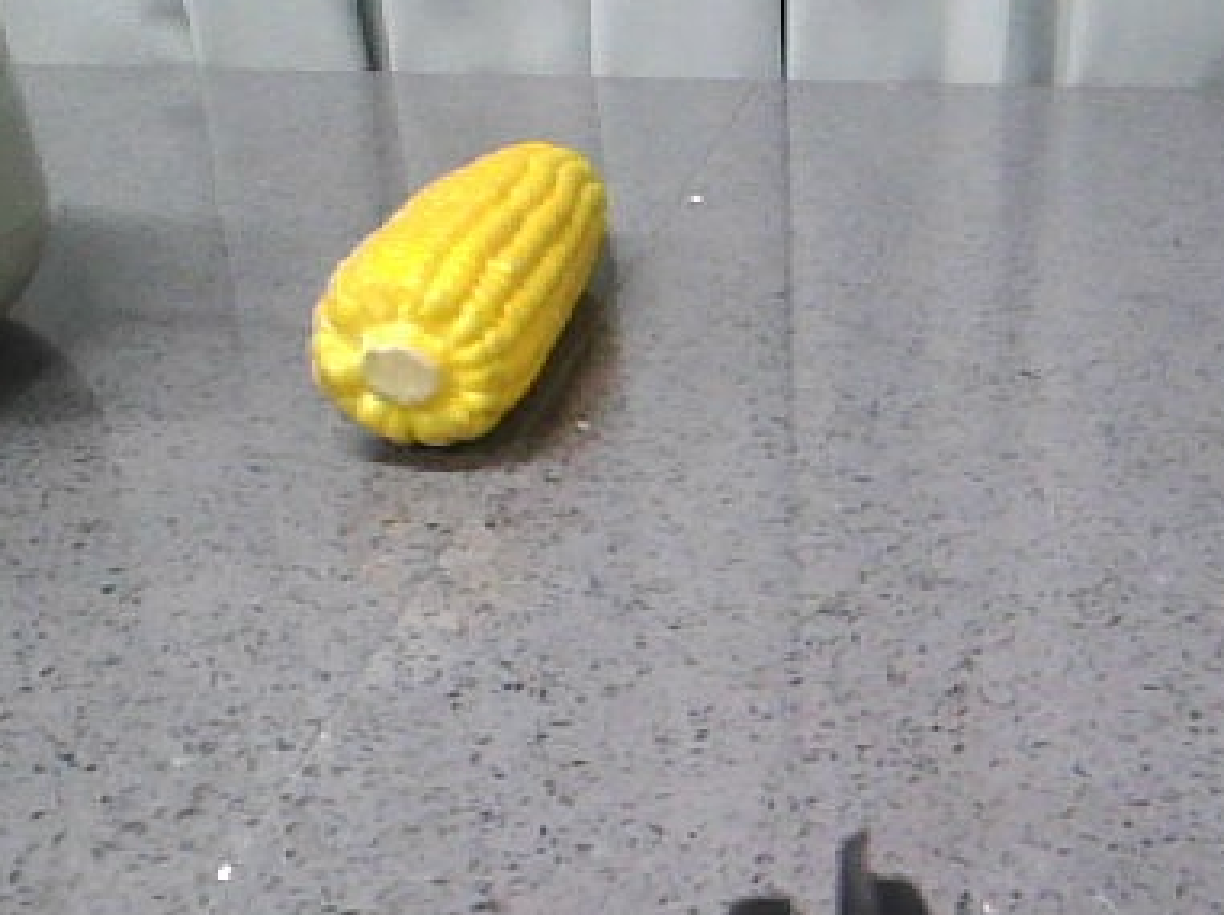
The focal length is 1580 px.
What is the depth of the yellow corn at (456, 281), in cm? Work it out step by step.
Physical size: about 4.8 cm
Edge pixels: (369, 235), (556, 335)
Apparent size = sqrt((556 - 369)^2 + (335 - 235)^2) = 212 px
Depth = focal length * physical size / apparent size = 1580 * 4.8 / 212 = 35.8 cm
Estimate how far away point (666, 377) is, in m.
0.419
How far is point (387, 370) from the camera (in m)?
0.350
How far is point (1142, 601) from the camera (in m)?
0.311
